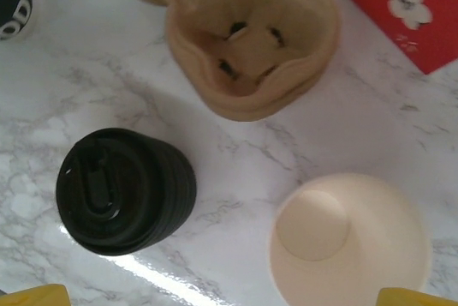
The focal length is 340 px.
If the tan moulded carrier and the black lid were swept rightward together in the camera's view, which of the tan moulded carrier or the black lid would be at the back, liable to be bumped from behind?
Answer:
the black lid
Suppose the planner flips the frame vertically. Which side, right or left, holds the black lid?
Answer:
left
